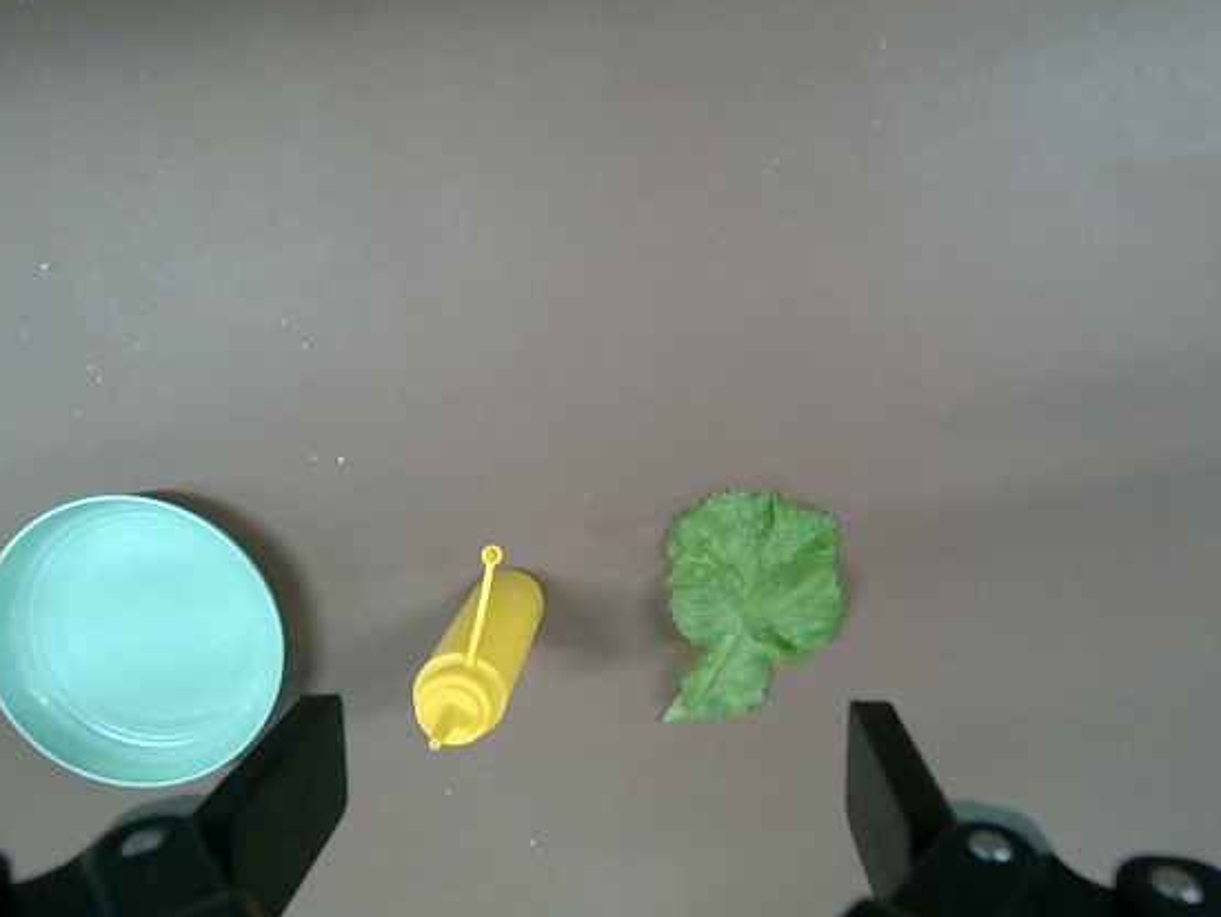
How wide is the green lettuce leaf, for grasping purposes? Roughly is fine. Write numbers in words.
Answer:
four inches
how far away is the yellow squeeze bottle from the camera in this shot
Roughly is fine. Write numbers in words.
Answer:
seventeen inches
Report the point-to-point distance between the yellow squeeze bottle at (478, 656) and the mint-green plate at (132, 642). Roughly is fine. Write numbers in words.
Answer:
twelve inches
